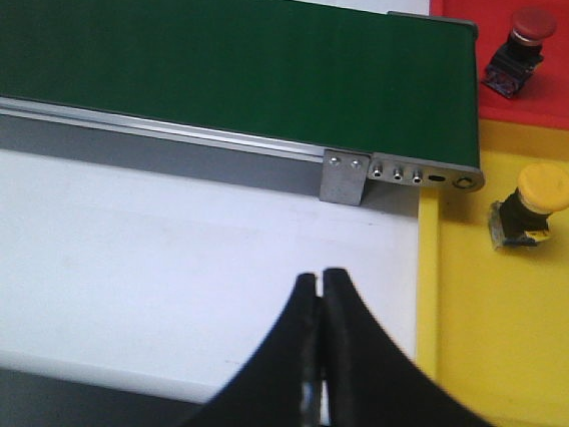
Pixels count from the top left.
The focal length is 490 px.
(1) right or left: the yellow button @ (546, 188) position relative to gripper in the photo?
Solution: right
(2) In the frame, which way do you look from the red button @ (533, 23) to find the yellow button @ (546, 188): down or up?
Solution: down
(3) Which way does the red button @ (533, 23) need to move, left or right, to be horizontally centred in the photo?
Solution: left
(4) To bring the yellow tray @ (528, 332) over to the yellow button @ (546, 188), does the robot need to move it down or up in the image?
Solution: up
